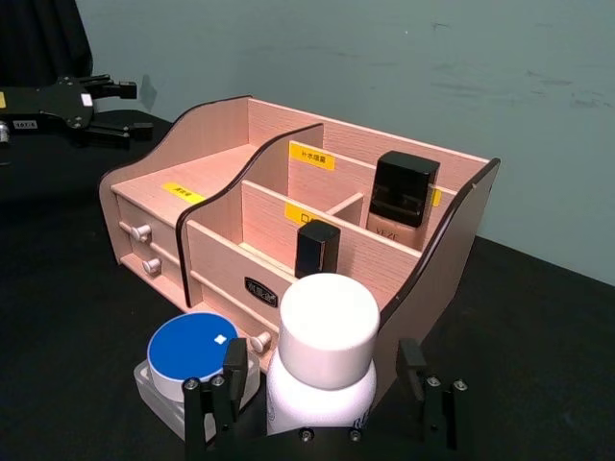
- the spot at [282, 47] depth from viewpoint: 55 cm.
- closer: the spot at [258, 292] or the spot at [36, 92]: The spot at [258, 292].
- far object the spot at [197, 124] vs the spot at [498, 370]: The spot at [197, 124].
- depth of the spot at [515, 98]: 39 cm.
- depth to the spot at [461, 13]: 39 cm.
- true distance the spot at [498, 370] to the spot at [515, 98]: 28 cm.
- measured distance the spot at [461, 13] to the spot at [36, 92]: 44 cm.
